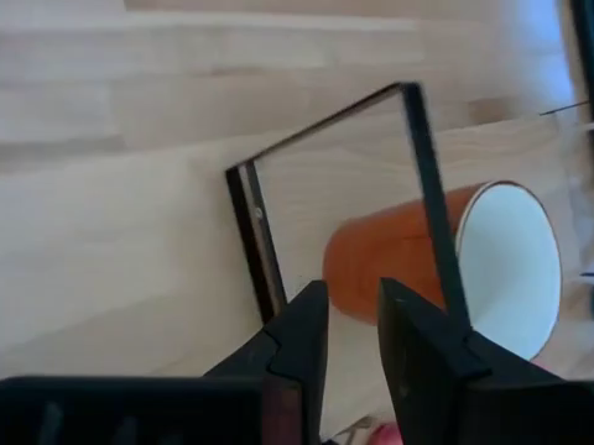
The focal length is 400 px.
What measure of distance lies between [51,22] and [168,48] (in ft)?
0.232

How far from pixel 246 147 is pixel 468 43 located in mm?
323

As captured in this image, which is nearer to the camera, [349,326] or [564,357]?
[349,326]

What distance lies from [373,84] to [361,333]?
0.761 ft

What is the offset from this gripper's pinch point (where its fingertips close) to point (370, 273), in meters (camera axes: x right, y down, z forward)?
(0.034, 0.012, 0.145)

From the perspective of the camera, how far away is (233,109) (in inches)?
12.10

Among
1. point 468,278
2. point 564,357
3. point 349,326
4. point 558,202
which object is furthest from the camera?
point 564,357

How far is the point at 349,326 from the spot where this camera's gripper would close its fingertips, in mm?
198

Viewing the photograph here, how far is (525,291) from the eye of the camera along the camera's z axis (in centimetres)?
21.6

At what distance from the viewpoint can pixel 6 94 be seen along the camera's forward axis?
0.235 m

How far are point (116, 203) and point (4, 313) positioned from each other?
0.088 meters

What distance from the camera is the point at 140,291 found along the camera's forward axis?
0.266 m

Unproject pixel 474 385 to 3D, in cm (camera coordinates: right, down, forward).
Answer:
(2.5, 2.3, 5.5)

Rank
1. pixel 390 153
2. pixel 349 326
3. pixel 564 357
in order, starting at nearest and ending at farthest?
pixel 349 326 < pixel 390 153 < pixel 564 357

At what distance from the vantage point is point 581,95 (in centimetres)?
60.5

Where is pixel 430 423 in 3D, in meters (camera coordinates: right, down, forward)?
(0.021, 0.032, 0.063)

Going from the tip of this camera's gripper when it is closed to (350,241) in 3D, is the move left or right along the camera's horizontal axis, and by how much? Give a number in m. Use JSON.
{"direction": "right", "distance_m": 0.024}

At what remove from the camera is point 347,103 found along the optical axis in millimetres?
365

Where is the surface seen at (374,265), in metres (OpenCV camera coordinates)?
(0.049, 0.027, 0.252)

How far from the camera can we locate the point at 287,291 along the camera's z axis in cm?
26.9

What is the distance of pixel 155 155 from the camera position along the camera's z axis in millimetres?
276

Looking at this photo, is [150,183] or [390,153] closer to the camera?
[150,183]

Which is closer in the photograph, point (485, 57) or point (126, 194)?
point (126, 194)

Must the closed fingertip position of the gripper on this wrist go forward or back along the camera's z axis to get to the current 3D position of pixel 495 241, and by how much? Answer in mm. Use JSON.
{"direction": "forward", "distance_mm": 96}

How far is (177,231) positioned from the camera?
28.1 cm

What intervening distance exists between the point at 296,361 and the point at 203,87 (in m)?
0.272

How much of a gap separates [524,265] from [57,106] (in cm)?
28.9
